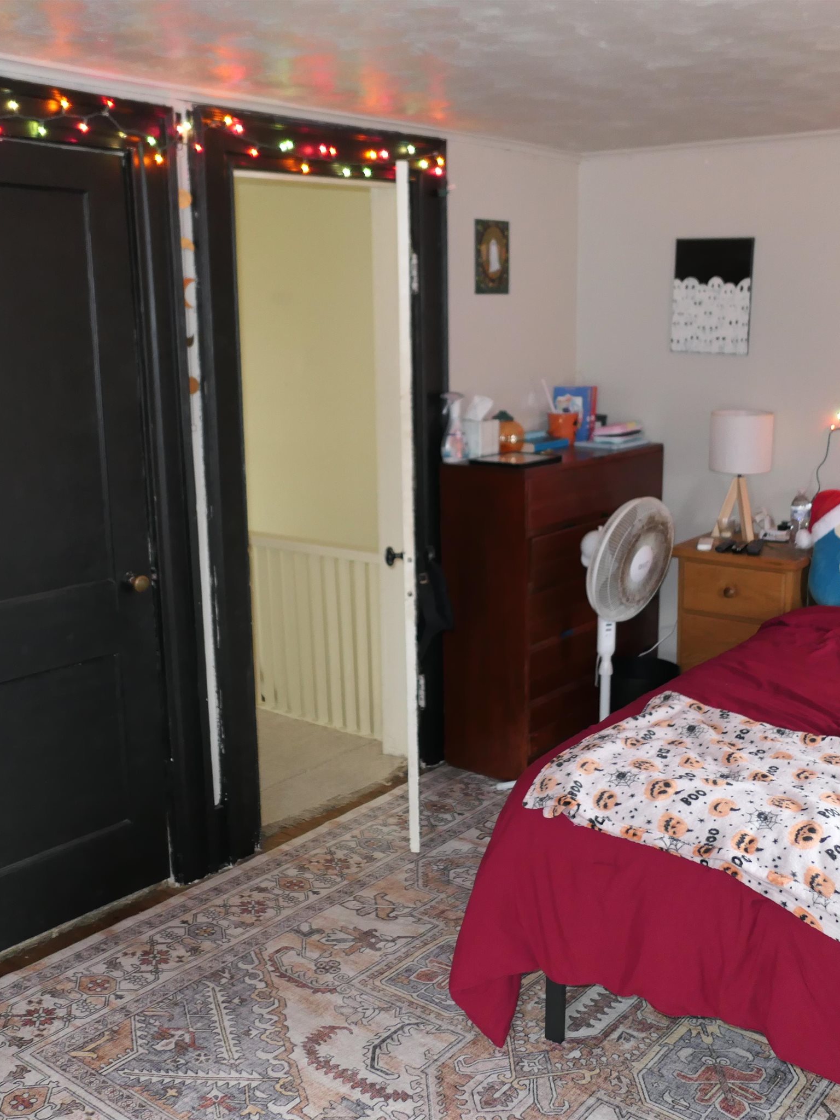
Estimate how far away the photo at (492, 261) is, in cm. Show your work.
Edges: (492, 220), (491, 294)
Actual size ≈ 26.7 cm
Size in pixels = √((492 - 491)² + (294 - 220)²) = 74 px
Focal length ≈ 1120 px
Depth = focal length · actual size / size in pixels = 1120 · 26.7 / 74 = 404.1 cm
